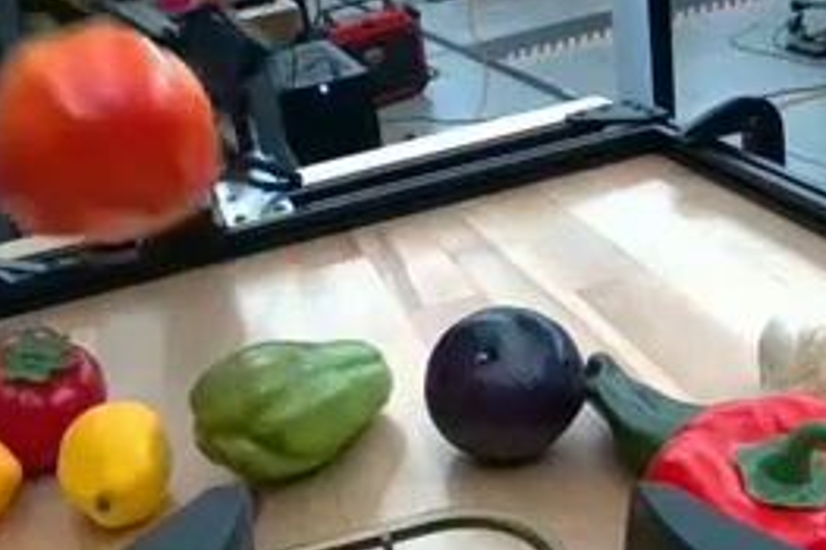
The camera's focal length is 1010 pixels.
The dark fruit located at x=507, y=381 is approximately 7 cm in width.
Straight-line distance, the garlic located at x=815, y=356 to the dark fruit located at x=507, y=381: 13 cm.
